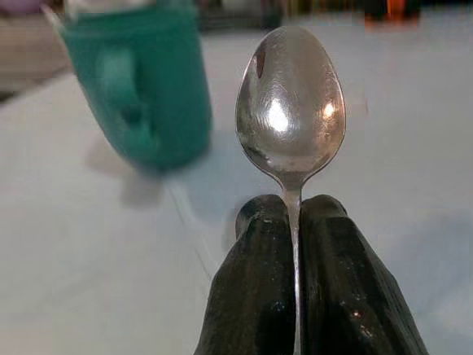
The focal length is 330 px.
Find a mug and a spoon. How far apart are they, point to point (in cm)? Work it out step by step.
Mug: pixel (136, 59), depth ~ 16.2 cm
Spoon: pixel (290, 110), depth ~ 11.3 cm
Difference in the image plane ~ 8.1 cm
Depth difference = 16.2 - 11.3 = 4.9 cm
Straight-line distance = sqrt(difference in the image plane**2 + depth difference**2) = sqrt(8.1**2 + 4.9**2) = 9.5 cm
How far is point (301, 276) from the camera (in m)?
0.075
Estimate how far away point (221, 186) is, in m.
0.209
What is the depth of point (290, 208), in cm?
10.6
